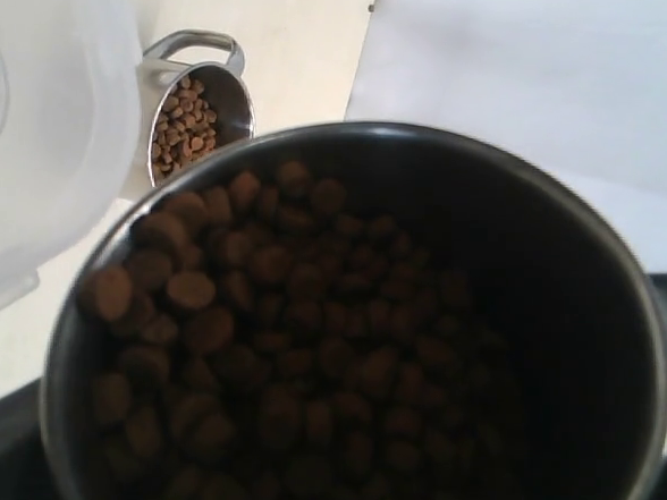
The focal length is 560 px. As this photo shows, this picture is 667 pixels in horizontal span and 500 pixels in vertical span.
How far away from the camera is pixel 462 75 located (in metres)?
0.57

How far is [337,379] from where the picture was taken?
0.09 metres

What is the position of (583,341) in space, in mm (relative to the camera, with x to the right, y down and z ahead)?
(43, 16, 97)

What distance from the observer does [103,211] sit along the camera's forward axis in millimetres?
122

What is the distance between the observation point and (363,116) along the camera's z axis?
0.62 m

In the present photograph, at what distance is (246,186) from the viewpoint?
11.0 cm

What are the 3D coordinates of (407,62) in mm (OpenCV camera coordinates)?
(81, -204, 599)

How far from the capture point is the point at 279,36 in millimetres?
475

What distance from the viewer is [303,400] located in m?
0.08

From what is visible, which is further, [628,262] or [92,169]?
[92,169]

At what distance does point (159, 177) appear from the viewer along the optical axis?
0.980 ft

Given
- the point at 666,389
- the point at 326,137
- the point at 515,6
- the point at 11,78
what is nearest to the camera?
the point at 666,389

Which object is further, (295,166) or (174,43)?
(174,43)

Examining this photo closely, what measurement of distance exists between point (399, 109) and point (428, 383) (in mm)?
545

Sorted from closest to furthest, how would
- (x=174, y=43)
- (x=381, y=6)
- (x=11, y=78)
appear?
(x=11, y=78)
(x=174, y=43)
(x=381, y=6)

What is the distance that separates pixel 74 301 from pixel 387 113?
1.805 feet

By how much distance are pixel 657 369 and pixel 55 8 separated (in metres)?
0.13

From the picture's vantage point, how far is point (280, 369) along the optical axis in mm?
100

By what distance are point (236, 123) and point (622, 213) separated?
1.187 feet

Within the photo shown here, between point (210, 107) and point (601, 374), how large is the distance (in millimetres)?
288

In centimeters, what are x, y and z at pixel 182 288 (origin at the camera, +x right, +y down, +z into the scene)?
(-2.7, 0.7, 10.1)

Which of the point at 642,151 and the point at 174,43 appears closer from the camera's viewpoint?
the point at 174,43

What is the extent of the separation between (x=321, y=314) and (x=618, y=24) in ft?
1.74
